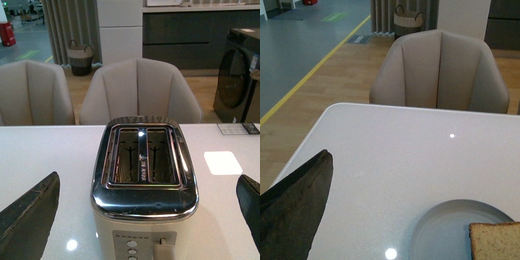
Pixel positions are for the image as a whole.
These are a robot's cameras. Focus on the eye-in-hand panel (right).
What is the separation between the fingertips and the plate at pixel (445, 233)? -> I estimate 398mm.
